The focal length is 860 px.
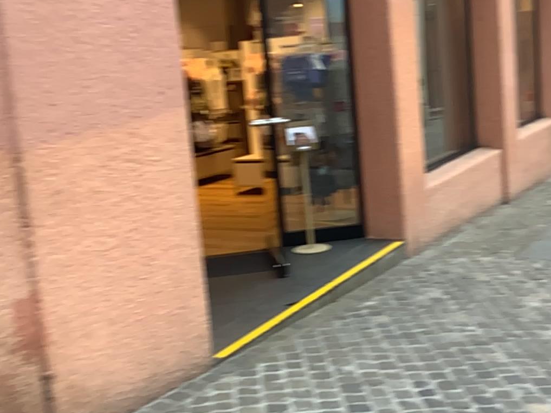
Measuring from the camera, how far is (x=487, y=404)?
11.0 ft

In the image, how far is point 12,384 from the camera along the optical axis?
310cm

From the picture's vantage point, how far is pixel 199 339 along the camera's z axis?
12.5 ft

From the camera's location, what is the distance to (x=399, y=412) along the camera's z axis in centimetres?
330

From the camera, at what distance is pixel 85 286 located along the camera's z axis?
3.19m

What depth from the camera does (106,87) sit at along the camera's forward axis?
3.28 meters

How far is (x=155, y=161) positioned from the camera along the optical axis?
355 centimetres

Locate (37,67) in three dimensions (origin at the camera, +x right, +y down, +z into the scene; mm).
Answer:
(-802, -469, 2930)

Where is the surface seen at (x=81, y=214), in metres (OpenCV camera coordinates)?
(-0.70, 0.03, 3.17)

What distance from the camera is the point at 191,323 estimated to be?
3.75 metres

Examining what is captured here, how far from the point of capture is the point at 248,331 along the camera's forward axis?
428cm
